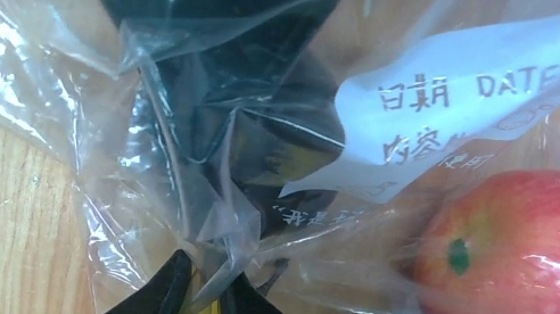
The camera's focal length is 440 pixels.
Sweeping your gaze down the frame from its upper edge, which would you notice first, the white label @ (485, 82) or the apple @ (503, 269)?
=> the white label
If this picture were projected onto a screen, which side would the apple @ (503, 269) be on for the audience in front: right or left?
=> right
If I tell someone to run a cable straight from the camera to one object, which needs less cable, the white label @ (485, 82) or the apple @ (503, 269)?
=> the white label
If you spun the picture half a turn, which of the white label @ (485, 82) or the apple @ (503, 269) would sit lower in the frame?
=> the white label
